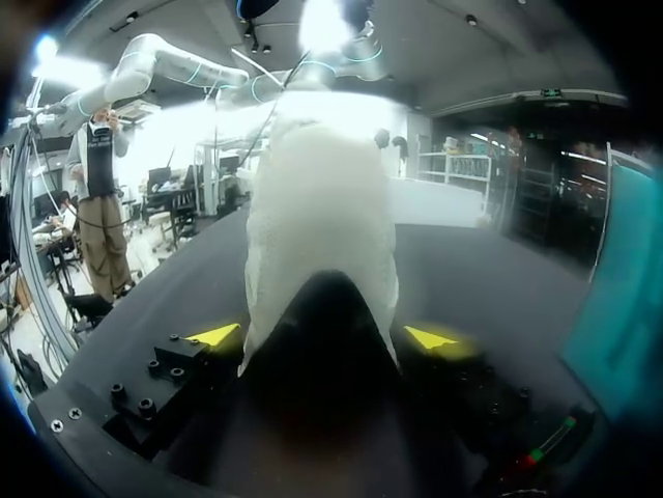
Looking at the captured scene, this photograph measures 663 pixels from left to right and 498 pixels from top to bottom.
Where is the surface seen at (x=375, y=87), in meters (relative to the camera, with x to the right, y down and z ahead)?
(1.168, -3.753, 3.886)

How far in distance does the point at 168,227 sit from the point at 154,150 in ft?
8.158

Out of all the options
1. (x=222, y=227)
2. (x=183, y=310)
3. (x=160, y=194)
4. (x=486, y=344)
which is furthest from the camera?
(x=160, y=194)

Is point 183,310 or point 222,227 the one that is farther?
point 222,227

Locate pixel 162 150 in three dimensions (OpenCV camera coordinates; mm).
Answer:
(-3661, -2265, 3529)

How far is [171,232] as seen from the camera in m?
2.739

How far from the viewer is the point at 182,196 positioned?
180.6cm

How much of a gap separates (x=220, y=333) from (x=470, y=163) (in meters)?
4.080

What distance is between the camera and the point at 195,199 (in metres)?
1.963

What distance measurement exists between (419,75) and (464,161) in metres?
1.917

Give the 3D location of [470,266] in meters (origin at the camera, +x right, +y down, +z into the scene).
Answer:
(0.203, 0.020, 0.254)

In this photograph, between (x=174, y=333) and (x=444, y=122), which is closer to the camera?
(x=174, y=333)

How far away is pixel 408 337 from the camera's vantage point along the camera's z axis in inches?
3.63

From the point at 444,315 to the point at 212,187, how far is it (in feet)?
7.475

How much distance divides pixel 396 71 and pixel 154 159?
18.073ft

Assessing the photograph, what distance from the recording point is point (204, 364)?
61mm

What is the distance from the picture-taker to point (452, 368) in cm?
6.2

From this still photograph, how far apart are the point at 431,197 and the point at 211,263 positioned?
1.477 feet

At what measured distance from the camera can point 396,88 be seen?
3.922 meters

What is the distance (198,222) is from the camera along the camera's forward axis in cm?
183.9

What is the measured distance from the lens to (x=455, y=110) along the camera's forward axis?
3.408 meters

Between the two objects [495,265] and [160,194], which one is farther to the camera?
[160,194]

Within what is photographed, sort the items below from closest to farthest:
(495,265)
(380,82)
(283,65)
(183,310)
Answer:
(183,310) → (495,265) → (283,65) → (380,82)
